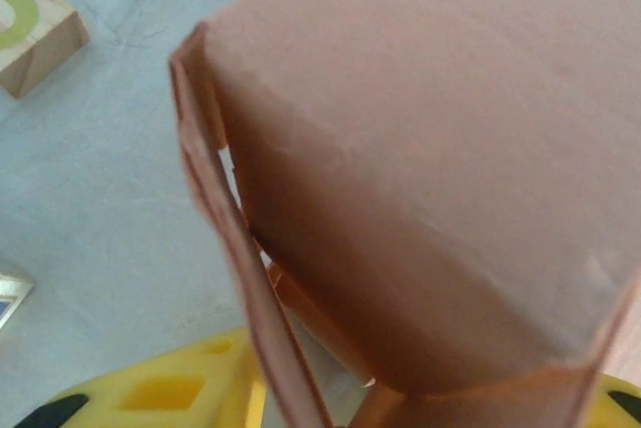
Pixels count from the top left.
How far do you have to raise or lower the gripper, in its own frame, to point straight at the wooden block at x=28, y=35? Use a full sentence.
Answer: The up/down move of the end effector in its own frame that lines it up with the wooden block at x=28, y=35 is 5.8 centimetres up.
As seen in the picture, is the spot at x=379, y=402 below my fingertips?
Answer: Yes.
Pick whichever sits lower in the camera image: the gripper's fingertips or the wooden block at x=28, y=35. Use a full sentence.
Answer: In the camera image, the gripper's fingertips appear lower than the wooden block at x=28, y=35.
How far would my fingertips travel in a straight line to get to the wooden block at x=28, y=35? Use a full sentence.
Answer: The Euclidean distance from the gripper fingertips to the wooden block at x=28, y=35 is 11.9 centimetres.
